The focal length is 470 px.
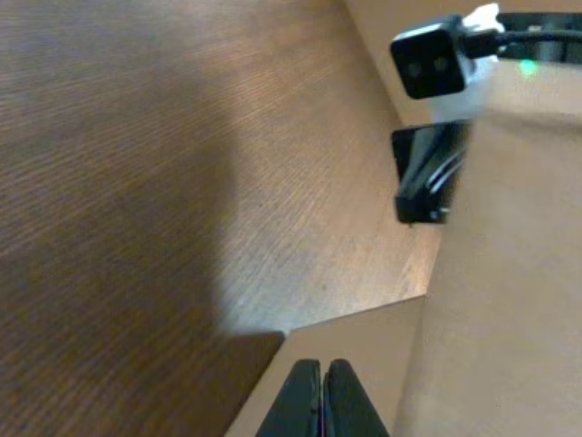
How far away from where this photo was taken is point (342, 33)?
73.9 centimetres

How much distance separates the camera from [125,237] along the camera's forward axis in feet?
0.768

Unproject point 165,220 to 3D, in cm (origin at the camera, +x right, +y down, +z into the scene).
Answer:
(-6.7, 0.1, 26.1)

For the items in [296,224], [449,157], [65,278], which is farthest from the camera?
[296,224]

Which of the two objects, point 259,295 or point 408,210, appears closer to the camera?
point 408,210

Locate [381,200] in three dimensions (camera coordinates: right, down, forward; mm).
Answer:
(118, -23, 596)

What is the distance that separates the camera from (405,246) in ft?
2.028

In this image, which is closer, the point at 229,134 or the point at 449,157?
the point at 449,157

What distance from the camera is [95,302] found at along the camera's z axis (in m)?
0.208

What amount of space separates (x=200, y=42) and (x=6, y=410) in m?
0.278

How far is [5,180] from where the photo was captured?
19.4cm

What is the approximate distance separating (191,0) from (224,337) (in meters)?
0.263

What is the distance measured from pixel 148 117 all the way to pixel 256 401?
0.173 meters

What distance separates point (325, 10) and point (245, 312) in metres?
0.564

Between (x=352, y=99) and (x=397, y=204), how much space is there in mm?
441

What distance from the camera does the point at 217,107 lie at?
0.347m

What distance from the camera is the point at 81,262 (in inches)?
8.24

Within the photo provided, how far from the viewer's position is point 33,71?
225 mm

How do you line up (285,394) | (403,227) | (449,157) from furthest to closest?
1. (403,227)
2. (449,157)
3. (285,394)

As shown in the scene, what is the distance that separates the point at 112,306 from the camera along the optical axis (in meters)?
0.214

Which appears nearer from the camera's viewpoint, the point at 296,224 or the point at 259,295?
the point at 259,295

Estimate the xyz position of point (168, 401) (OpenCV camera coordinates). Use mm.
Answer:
(-56, 84, 219)

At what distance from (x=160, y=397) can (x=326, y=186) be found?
0.942 feet
